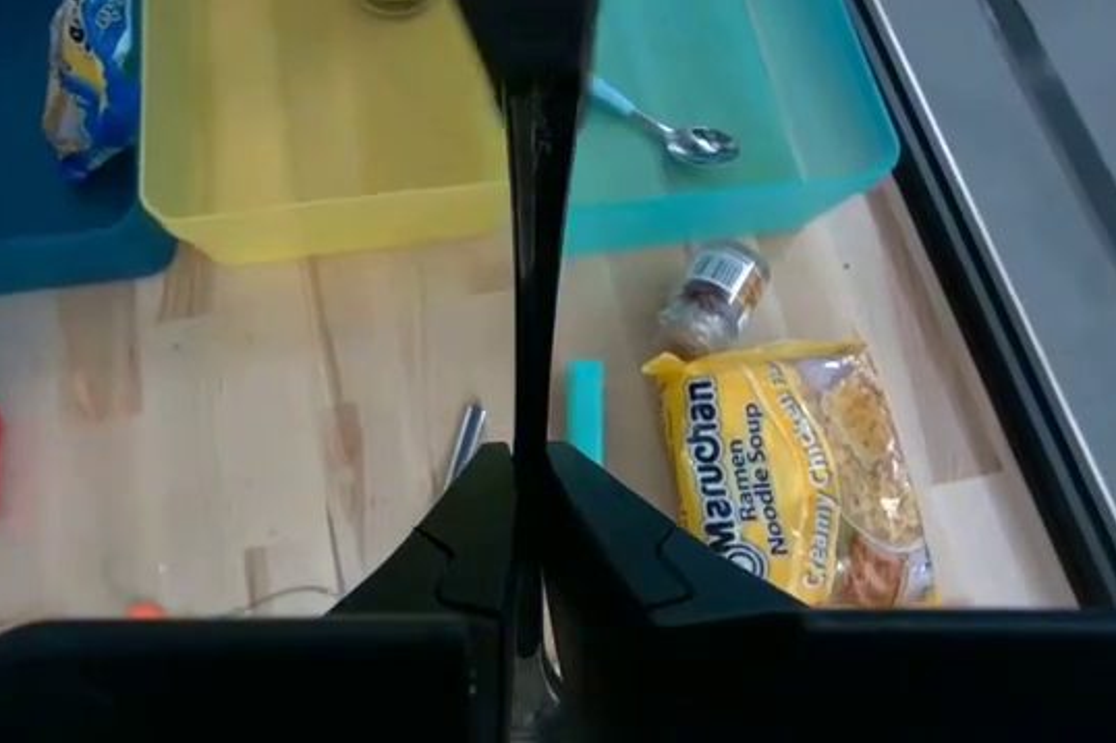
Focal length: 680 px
If the goal is to get the ramen farther from the photo's vertical midline, should I tap its left or right side? left
Which of the image's two halves, left or right, should you print if you want the part of the yellow tray @ <312, 140> in the print? left
Right or left: which direction should I push the ramen to widen its gap from the photo's centre line? right
